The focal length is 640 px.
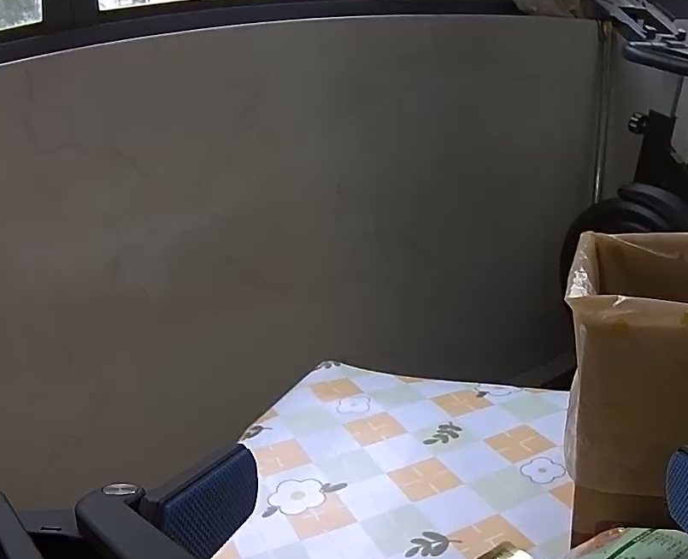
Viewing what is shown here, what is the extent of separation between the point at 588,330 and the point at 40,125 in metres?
1.044

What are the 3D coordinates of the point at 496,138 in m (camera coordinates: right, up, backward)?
(0.367, 0.349, -1.522)

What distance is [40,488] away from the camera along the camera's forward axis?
3.868ft

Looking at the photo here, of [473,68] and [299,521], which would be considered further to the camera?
[473,68]

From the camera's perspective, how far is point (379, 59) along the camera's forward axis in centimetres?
133.0

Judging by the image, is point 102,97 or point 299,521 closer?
point 299,521

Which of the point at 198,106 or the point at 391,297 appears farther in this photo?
the point at 391,297

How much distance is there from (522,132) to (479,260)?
0.349m

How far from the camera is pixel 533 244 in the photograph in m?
1.658

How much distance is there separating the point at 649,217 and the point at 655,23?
0.453 metres

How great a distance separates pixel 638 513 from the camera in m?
0.392

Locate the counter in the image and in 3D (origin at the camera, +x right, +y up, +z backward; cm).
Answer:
(387, 450), at (4.2, -17.6, -64.6)

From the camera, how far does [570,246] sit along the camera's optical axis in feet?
5.147

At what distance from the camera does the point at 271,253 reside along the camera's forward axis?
1316mm

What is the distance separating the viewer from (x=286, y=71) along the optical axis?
1.244 m

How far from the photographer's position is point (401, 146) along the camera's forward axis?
55.14 inches

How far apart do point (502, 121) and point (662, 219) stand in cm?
46.8

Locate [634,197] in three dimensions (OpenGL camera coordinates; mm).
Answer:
(657, 194, -1349)
